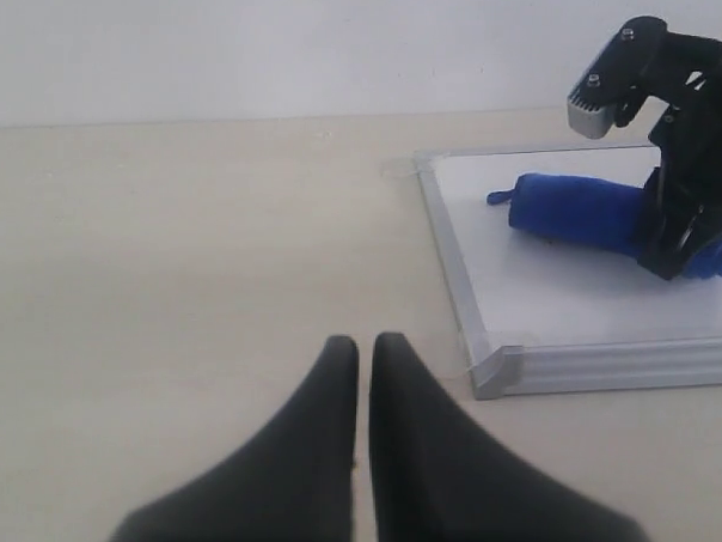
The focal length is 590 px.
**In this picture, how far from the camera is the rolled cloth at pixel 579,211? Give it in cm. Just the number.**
42.0

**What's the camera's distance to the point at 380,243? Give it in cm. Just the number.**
46.3

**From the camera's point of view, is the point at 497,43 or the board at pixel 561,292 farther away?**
point at 497,43

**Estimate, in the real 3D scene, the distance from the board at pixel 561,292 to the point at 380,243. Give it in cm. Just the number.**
14.1

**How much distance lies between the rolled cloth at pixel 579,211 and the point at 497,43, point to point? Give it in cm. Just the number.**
31.1

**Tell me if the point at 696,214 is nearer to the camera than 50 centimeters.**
yep

